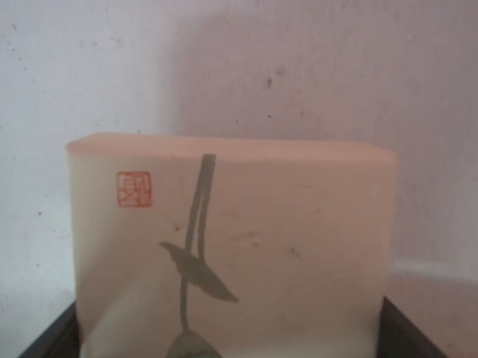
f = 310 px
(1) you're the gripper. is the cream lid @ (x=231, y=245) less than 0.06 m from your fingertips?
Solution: yes
